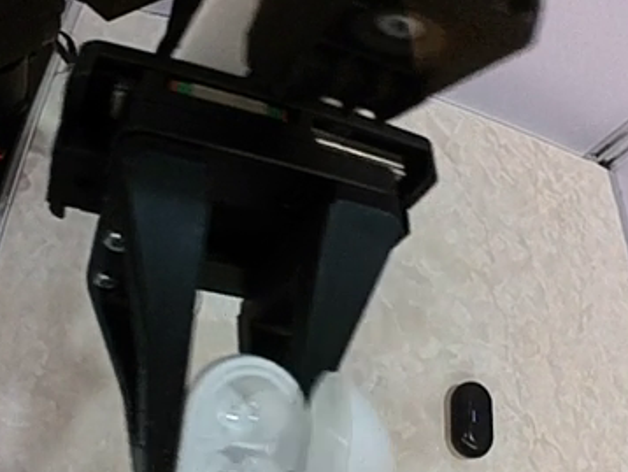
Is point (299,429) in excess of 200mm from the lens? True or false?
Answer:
false
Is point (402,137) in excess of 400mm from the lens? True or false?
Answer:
false
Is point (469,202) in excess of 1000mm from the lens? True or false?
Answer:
false
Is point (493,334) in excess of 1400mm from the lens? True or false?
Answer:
false
